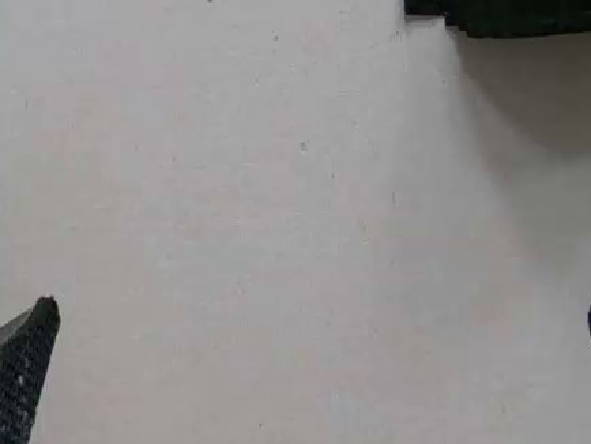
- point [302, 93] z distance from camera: 21.8 in
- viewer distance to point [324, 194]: 22.6 in
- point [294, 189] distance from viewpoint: 22.5 in
